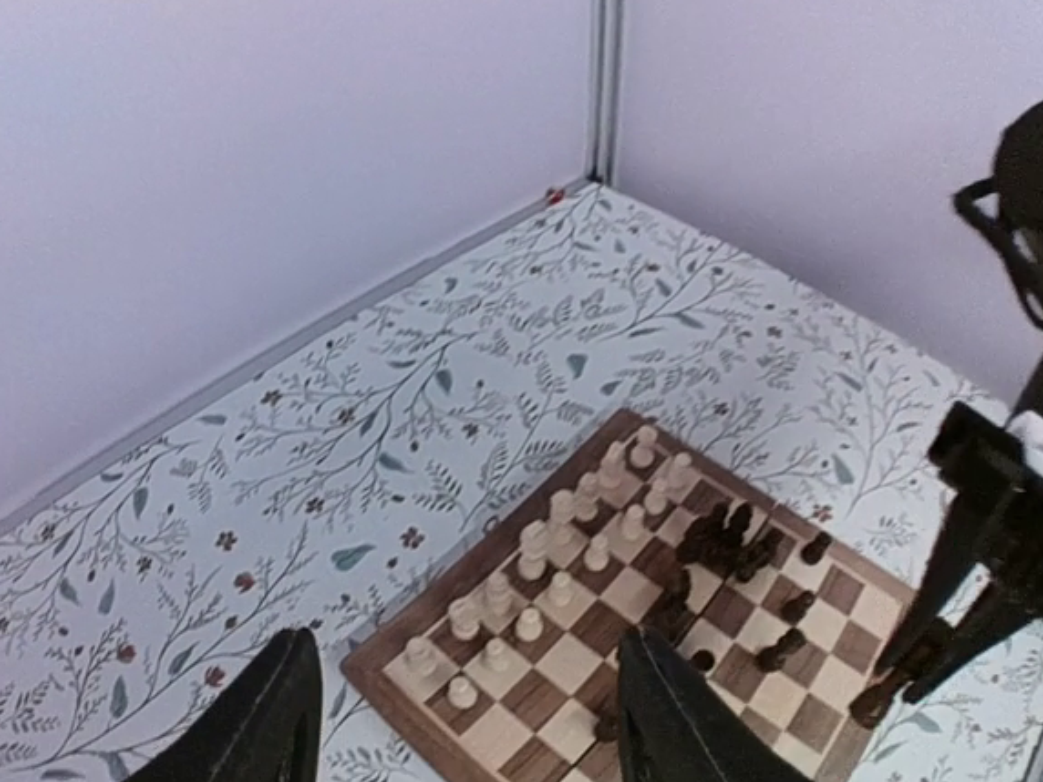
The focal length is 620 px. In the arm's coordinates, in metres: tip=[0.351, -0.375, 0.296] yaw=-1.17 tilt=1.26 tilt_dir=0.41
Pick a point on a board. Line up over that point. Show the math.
Board: at (527, 735)
Spot straight below the gripper: below the picture
Gap right in the picture ≈ 0.025 m
Gap up in the picture ≈ 0.038 m
Picture right, in the arm's axes = (cos(yaw), sin(yaw)) = (cos(-1.17), sin(-1.17)) = (0.390, -0.921)
Picture up, in the arm's axes = (-sin(yaw), cos(yaw)) = (0.921, 0.390)
Move = gap right × picture right + gap up × picture up = 0.025 × (0.390, -0.921) + 0.038 × (0.921, 0.390) = (0.045, -0.008) m
New position = tip + move = (0.351, -0.375) + (0.045, -0.008) = (0.396, -0.383) m
Distance to move = √(0.045² + (-0.008)²) = 0.046 m
Already lined up (within 0.02 m)? 0.046 ≥ 0.02, so no
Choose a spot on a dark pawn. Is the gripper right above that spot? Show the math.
Dark pawn: at (823, 540)
Spot straight below the gripper: below the picture
Gap right in the picture ≈ 0.225 m
Gap up in the picture ≈ 0.136 m
Picture right, in the arm's axes = (cos(yaw), sin(yaw)) = (cos(-1.17), sin(-1.17)) = (0.390, -0.921)
Picture up, in the arm's axes = (-sin(yaw), cos(yaw)) = (0.921, 0.390)
Move = gap right × picture right + gap up × picture up = 0.225 × (0.390, -0.921) + 0.136 × (0.921, 0.390) = (0.213, -0.154) m
New position = tip + move = (0.351, -0.375) + (0.213, -0.154) = (0.564, -0.529) m
Distance to move = √(0.213² + (-0.154)²) = 0.263 m
Lined up (within 0.02 m)? 0.263 ≥ 0.02, so no
